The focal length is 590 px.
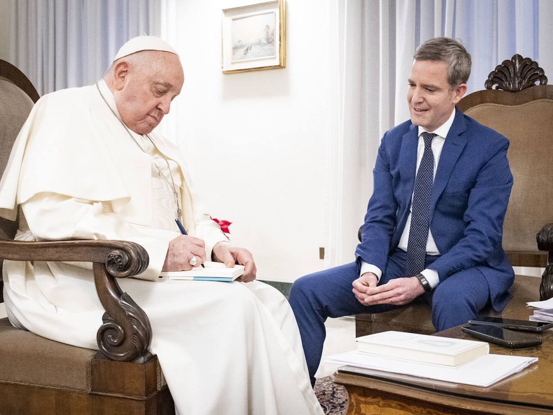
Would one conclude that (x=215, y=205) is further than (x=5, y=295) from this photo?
Yes

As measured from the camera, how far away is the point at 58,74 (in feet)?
19.6

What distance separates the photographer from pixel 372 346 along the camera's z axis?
146cm

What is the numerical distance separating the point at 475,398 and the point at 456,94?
184 cm

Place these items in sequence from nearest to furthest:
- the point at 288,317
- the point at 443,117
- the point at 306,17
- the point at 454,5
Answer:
the point at 288,317 → the point at 443,117 → the point at 454,5 → the point at 306,17

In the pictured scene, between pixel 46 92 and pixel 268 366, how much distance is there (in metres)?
4.91

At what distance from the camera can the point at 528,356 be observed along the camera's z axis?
1.51m

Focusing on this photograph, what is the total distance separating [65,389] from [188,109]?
404cm

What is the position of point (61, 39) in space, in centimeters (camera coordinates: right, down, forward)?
(-217, -170, 596)

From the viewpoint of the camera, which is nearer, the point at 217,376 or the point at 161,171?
the point at 217,376

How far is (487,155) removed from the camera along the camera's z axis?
2606 millimetres

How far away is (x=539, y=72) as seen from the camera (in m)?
3.19

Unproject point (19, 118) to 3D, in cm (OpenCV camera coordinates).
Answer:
(-107, -37, 247)

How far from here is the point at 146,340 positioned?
177 centimetres

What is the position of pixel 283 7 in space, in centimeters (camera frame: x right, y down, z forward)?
(6, -169, 495)

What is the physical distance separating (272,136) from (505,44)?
80.1 inches

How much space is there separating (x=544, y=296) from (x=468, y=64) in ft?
3.66

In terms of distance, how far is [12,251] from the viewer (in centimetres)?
193

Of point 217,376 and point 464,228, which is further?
point 464,228

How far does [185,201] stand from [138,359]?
103 centimetres

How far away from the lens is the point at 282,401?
1967 mm

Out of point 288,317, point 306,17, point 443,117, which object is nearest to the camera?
point 288,317

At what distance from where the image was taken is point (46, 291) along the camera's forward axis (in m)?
2.03
